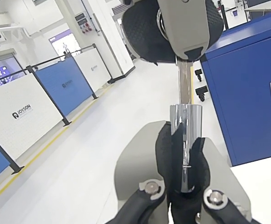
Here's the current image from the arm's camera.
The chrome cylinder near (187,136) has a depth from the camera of 12 centimetres.
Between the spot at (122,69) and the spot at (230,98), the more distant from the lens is the spot at (122,69).
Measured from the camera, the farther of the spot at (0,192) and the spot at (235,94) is the spot at (0,192).
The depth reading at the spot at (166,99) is 318 centimetres.
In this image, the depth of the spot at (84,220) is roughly 160 centimetres.
